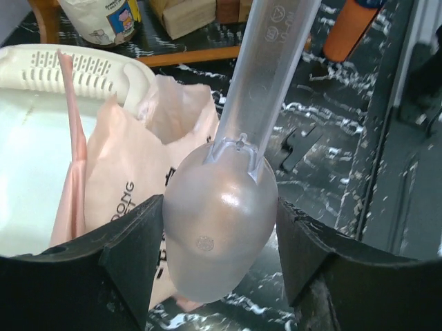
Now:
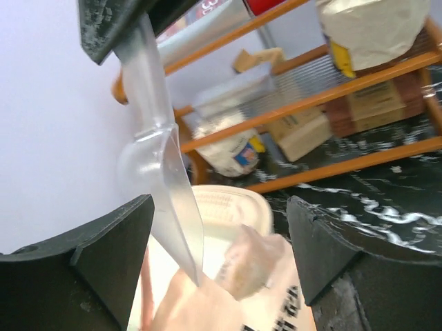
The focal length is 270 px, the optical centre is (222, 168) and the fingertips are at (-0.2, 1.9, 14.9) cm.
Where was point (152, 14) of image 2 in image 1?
out of view
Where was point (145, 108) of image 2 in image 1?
out of view
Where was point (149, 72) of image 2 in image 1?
out of view
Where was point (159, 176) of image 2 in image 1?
out of view
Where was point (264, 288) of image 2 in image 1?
[189, 134]
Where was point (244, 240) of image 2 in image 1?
[153, 95]
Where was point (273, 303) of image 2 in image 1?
[195, 147]
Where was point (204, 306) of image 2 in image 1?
[134, 147]
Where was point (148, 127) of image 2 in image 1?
out of view
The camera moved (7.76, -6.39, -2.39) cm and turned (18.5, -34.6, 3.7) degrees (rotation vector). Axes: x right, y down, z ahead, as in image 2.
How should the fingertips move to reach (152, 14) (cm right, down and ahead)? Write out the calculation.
Same point in image 1: out of view, so can't triangulate
Depth ~ 16.4 cm
Right of the camera ~ -4.3 cm
Down from the camera ~ -9.5 cm
From the fingertips = (right, down, depth) - fingertips = (-4.3, -9.5, 16.4) - (-0.2, 1.9, 14.9) = (-4.1, -11.4, 1.5) cm
Would the fingertips close on that exact spot? no
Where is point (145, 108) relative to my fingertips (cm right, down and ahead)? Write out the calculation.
Same point in image 1: out of view, so can't triangulate
Depth ~ 16.7 cm
Right of the camera = (x - centre x) * depth / focal length = (145 - 222) * 16.7 / 270 = -4.8 cm
Down from the camera = (y - centre y) * depth / focal length = (108 - 168) * 16.7 / 270 = -3.7 cm
From the fingertips = (right, down, depth) - fingertips = (-4.8, -3.7, 16.7) - (-0.2, 1.9, 14.9) = (-4.6, -5.6, 1.8) cm
Would the fingertips close on that exact spot? no
